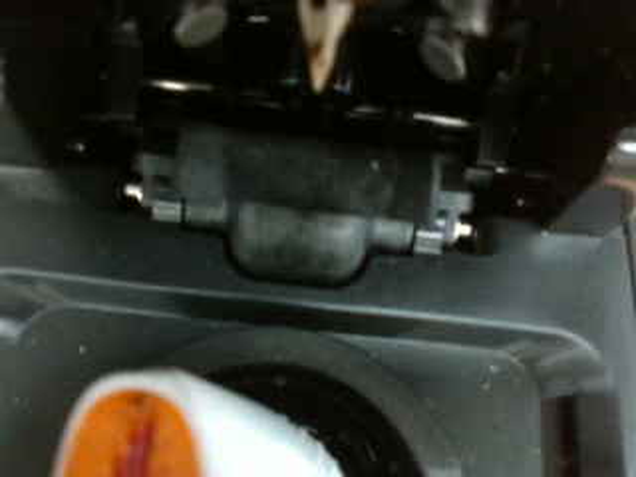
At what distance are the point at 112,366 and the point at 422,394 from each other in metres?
0.051

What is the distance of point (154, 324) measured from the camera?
0.333 feet

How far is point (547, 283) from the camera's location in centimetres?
10.2

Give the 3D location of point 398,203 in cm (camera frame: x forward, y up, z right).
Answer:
(7.2, 0.4, 0.8)

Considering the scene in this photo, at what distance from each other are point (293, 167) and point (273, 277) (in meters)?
0.030

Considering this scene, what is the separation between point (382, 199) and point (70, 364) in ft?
0.195

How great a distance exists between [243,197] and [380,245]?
0.119 ft

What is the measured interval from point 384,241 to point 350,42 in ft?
0.107

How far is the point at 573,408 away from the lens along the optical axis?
0.101m

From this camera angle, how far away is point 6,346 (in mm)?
98

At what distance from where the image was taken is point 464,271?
0.333 feet

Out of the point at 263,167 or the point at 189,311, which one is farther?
the point at 189,311

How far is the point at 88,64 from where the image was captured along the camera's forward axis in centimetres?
10.5

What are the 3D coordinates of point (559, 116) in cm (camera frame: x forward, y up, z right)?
(10.5, 2.1, 4.0)

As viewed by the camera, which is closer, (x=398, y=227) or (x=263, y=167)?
(x=263, y=167)

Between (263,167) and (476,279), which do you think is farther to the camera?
(476,279)

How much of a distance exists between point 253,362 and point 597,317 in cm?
5.6

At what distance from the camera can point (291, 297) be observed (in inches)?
3.79

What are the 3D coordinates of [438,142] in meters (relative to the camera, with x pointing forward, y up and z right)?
(0.116, 0.018, 0.021)

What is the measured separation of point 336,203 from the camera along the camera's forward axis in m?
0.072

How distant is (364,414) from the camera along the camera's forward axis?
94mm
